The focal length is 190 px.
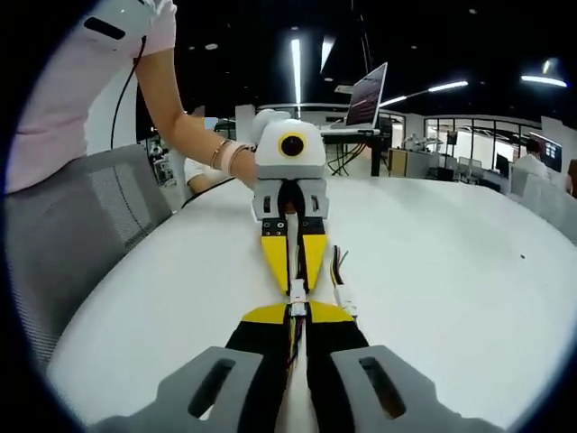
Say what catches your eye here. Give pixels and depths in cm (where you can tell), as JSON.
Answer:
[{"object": "white connector", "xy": [297, 290], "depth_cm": 13.2}, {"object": "laptop", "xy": [368, 95], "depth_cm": 52.8}, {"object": "grey chair", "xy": [99, 226]}]

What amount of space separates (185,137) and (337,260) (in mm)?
330

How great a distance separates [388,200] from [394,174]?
4.840 metres

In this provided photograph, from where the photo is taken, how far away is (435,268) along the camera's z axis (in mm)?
154

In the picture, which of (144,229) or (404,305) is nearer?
(404,305)

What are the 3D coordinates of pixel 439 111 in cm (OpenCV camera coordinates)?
(457.9, -345.3, 394.2)

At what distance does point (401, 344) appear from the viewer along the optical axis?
0.091 metres

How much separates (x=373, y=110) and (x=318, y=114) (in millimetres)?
5532

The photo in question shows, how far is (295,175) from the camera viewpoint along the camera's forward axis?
20.8 cm

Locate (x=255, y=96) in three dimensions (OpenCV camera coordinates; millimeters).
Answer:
(-1143, -3663, 4705)

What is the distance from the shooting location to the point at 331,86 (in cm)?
425.7

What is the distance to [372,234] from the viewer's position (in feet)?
0.753

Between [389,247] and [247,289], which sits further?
[389,247]

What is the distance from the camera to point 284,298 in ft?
0.466

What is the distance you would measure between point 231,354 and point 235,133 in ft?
20.185

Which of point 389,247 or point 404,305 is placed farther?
point 389,247

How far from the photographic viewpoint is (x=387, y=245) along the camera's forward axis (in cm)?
20.4

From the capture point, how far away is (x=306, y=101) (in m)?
4.946
